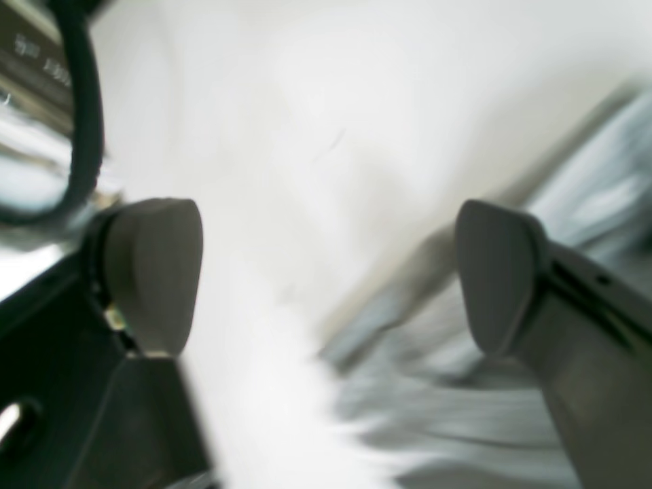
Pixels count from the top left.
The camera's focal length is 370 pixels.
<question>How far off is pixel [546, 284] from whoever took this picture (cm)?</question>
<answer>7.2 cm.</answer>
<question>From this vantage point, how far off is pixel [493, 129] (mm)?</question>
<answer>263 mm.</answer>
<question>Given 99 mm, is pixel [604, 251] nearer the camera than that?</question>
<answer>No.</answer>
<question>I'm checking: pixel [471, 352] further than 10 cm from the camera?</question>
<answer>Yes.</answer>
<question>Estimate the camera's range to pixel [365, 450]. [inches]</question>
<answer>9.1 in.</answer>
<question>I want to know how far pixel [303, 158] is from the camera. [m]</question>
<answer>0.312 m.</answer>
